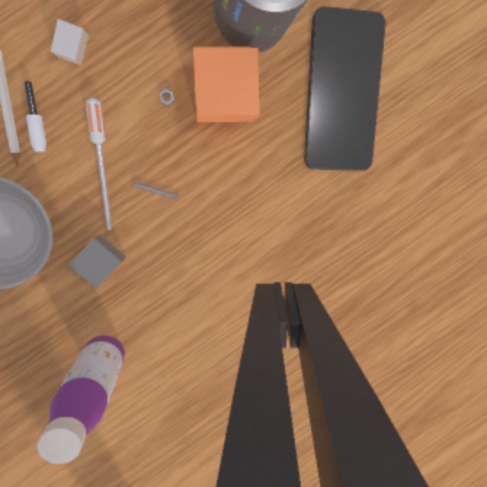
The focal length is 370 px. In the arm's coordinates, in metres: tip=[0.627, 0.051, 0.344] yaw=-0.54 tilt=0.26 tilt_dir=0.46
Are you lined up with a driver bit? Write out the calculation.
Driver bit: at (156, 191)
Where the gripper would land: (221, 201)
Error right in the picture ~ -0.066 m
Error up in the picture ~ 0.013 m
Picture right, in the arm's axes = (cos(yaw), sin(yaw)) = (cos(-0.54), sin(-0.54)) = (0.858, -0.514)
Picture up, in the arm's axes = (-sin(yaw), cos(yaw)) = (0.514, 0.858)
Move = error right * picture right + error up * picture up = -0.066 * (0.858, -0.514) + 0.013 * (0.514, 0.858) = (-0.050, 0.045) m
New position = tip + move = (0.627, 0.051) + (-0.050, 0.045) = (0.577, 0.096) m
Distance to move = sqrt((-0.050)**2 + 0.045**2) = 0.067 m
Lined up (within 0.02 m)? 0.067 >= 0.02, so no
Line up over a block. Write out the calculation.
Block: at (226, 83)
Where the gripper would land: (221, 201)
Error right in the picture ~ 0.003 m
Error up in the picture ~ 0.107 m
Picture right, in the arm's axes = (cos(yaw), sin(yaw)) = (cos(-0.54), sin(-0.54)) = (0.858, -0.514)
Picture up, in the arm's axes = (-sin(yaw), cos(yaw)) = (0.514, 0.858)
Move = error right * picture right + error up * picture up = 0.003 * (0.858, -0.514) + 0.107 * (0.514, 0.858) = (0.058, 0.090) m
New position = tip + move = (0.627, 0.051) + (0.058, 0.090) = (0.685, 0.141) m
Distance to move = sqrt(0.058**2 + 0.090**2) = 0.107 m
Lined up before moving (within 0.02 m)? 0.107 >= 0.02, so no
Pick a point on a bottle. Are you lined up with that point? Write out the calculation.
Bottle: at (82, 399)
Where the gripper would land: (221, 201)
Error right in the picture ~ -0.124 m
Error up in the picture ~ -0.149 m
Picture right, in the arm's axes = (cos(yaw), sin(yaw)) = (cos(-0.54), sin(-0.54)) = (0.858, -0.514)
Picture up, in the arm's axes = (-sin(yaw), cos(yaw)) = (0.514, 0.858)
Move = error right * picture right + error up * picture up = -0.124 * (0.858, -0.514) + (-0.149) * (0.514, 0.858) = (-0.183, -0.064) m
New position = tip + move = (0.627, 0.051) + (-0.183, -0.064) = (0.444, -0.013) m
Distance to move = sqrt((-0.183)**2 + (-0.064)**2) = 0.194 m
Lined up (within 0.02 m)? 0.194 >= 0.02, so no
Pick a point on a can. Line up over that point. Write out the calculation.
Can: at (262, 0)
Where the gripper would land: (221, 201)
Error right in the picture ~ 0.025 m
Error up in the picture ~ 0.151 m
Picture right, in the arm's axes = (cos(yaw), sin(yaw)) = (cos(-0.54), sin(-0.54)) = (0.858, -0.514)
Picture up, in the arm's axes = (-sin(yaw), cos(yaw)) = (0.514, 0.858)
Move = error right * picture right + error up * picture up = 0.025 * (0.858, -0.514) + 0.151 * (0.514, 0.858) = (0.099, 0.117) m
New position = tip + move = (0.627, 0.051) + (0.099, 0.117) = (0.726, 0.168) m
Distance to move = sqrt(0.099**2 + 0.117**2) = 0.153 m
Lined up before moving (within 0.02 m)? 0.153 >= 0.02, so no
